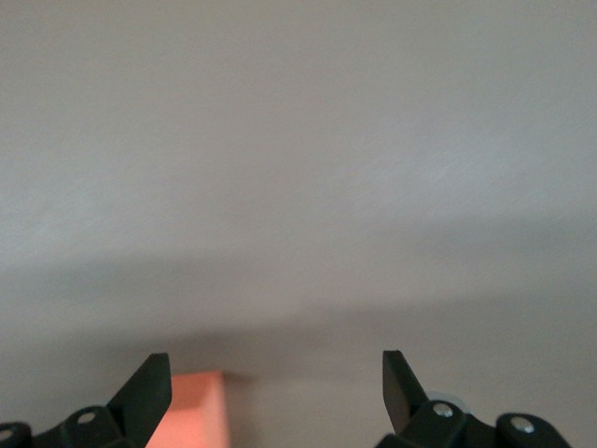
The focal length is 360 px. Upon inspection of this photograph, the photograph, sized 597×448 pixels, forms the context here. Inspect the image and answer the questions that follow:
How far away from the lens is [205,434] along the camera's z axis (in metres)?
0.247

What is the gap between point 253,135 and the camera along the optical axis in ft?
0.898

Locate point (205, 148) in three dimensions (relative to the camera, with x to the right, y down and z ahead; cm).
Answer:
(-7.2, -5.8, 27.2)

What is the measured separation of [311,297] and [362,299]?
4.0 centimetres

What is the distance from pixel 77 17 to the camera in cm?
26.9

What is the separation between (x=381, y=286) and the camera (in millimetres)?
280

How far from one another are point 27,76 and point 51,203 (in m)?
0.097

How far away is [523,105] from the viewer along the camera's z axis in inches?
11.21

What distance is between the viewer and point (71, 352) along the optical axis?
0.875 ft

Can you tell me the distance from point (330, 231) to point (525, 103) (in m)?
0.186

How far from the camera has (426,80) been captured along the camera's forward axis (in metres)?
0.282

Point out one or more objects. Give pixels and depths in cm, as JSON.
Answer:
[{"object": "orange block", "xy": [191, 411], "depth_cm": 24.1}]

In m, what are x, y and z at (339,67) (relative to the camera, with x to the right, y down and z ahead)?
(0.030, -0.122, 0.279)

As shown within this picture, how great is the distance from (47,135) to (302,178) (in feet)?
0.637

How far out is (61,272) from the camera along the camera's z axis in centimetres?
26.8
